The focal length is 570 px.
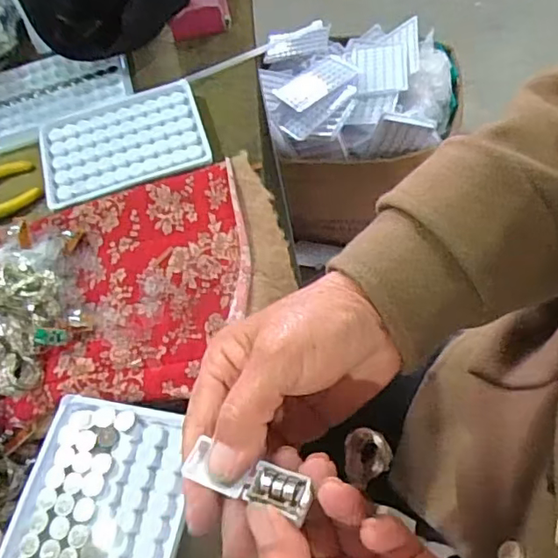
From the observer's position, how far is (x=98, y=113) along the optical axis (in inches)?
18.63

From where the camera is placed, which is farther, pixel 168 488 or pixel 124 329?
pixel 124 329

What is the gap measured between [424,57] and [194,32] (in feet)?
1.882

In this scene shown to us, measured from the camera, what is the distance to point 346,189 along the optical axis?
3.315ft

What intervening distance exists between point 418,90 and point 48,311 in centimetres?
77.4

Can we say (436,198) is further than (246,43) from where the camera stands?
No

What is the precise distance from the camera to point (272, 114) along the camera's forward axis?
97.1 centimetres

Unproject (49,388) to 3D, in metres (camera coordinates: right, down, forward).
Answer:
(-0.138, 0.066, 0.344)

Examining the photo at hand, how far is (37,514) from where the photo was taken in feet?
1.005

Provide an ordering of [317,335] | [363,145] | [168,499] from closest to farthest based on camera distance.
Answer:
1. [317,335]
2. [168,499]
3. [363,145]

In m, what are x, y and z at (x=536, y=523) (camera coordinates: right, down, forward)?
(0.138, 0.131, 0.307)

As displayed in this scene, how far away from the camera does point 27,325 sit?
35.7 cm

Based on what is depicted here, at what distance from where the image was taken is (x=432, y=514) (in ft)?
1.317

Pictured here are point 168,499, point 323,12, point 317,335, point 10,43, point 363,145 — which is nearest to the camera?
point 317,335

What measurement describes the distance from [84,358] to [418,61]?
81.5 centimetres

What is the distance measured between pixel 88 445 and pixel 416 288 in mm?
201

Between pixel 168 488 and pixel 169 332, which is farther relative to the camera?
pixel 169 332

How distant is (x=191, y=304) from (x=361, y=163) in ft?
2.118

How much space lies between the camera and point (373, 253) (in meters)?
0.268

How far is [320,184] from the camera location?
101.1 cm

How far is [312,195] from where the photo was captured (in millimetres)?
1045

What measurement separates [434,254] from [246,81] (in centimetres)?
28.8

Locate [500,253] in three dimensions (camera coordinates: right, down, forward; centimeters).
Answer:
(10.5, -1.2, 27.1)
